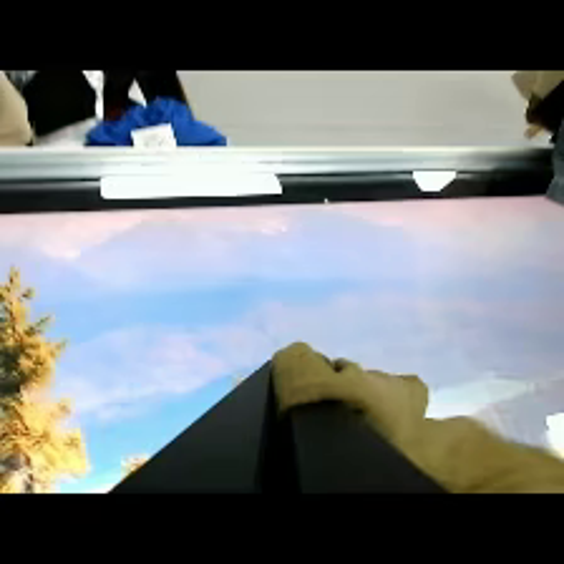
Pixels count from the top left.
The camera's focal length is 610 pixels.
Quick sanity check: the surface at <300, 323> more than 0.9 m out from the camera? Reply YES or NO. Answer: NO
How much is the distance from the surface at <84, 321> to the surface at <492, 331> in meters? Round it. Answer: It's about 0.50 m.
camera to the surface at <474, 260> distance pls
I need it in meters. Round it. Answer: Looks like 0.85 m.
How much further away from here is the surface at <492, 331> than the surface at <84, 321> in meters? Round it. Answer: 0.13 m more distance.
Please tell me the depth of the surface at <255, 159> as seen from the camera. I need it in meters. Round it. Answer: 0.83 m or so.
